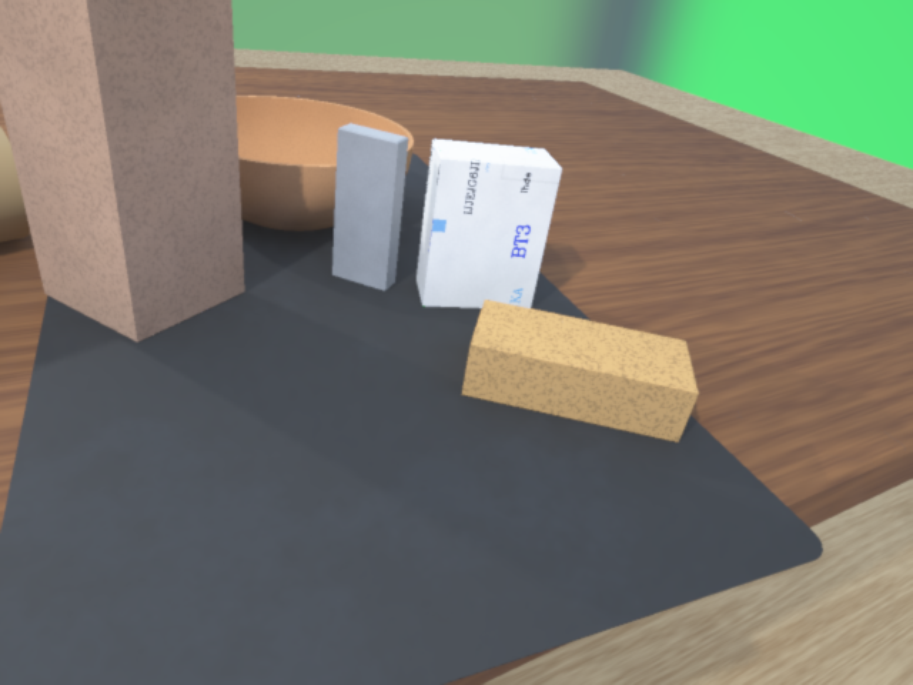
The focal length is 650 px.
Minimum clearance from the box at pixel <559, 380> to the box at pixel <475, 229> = 3.7 cm
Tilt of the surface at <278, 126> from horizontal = 72 degrees
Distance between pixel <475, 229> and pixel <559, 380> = 9.4 cm
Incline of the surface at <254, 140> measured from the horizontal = 58 degrees
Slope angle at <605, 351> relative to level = 0 degrees
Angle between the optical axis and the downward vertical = 58 degrees
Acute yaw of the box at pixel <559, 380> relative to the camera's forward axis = 84 degrees
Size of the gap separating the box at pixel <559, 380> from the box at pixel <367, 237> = 6.5 cm
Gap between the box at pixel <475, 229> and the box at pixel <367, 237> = 1.2 cm
